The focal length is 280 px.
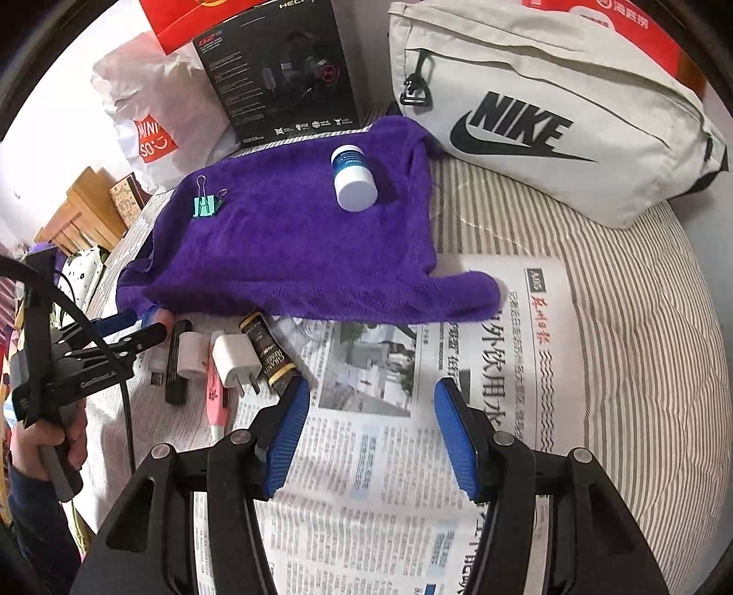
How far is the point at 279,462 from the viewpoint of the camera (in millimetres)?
75

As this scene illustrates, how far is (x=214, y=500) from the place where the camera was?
4.8cm

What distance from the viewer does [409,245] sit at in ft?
0.62

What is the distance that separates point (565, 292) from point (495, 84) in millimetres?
193

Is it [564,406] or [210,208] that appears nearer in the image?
[564,406]

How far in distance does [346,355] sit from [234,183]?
0.958ft

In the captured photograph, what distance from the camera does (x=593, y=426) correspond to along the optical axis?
0.442 ft

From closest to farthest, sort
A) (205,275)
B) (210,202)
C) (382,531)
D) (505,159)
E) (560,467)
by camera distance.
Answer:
(560,467)
(382,531)
(505,159)
(205,275)
(210,202)

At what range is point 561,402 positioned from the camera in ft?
0.48

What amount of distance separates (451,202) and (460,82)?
4.95 inches

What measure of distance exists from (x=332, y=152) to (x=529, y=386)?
0.984 feet

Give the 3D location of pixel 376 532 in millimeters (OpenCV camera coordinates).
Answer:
(2, 127, 125)

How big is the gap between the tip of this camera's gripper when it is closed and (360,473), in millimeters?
65

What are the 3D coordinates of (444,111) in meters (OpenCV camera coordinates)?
(0.072, -0.201, 0.225)

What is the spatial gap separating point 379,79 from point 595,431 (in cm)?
51.8

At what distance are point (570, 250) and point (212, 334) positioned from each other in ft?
1.04

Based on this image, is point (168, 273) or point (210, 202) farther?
point (210, 202)

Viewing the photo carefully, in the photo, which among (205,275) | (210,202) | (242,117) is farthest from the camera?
(242,117)

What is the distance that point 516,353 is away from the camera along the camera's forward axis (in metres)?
0.17

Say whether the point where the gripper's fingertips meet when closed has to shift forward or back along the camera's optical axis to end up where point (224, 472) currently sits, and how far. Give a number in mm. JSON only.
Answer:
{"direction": "back", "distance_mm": 71}

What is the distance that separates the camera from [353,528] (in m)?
0.13

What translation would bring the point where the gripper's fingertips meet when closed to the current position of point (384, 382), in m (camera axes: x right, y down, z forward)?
(0.007, 0.010, 0.049)

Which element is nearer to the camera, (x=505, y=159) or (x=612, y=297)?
(x=612, y=297)

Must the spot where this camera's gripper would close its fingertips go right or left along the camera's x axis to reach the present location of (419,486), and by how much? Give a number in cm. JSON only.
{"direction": "right", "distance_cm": 2.6}

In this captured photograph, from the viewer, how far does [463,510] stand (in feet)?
0.41

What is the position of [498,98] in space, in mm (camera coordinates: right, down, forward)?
(113, -191, 181)

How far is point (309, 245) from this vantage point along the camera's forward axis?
24.1cm
